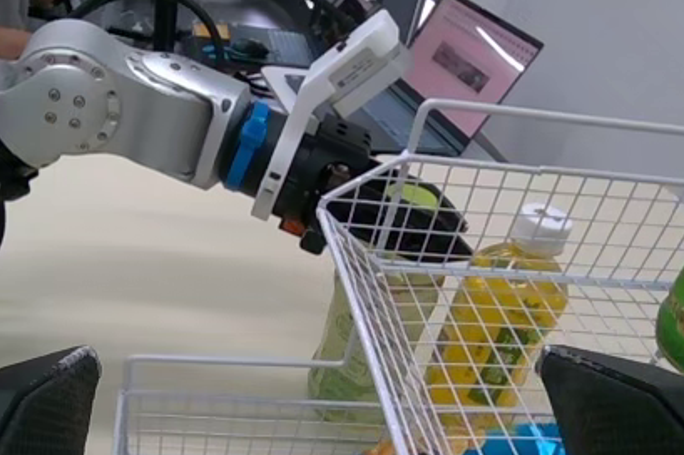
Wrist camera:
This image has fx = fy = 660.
A grasp on the white cap requires a jaw opening of about 2.9cm.
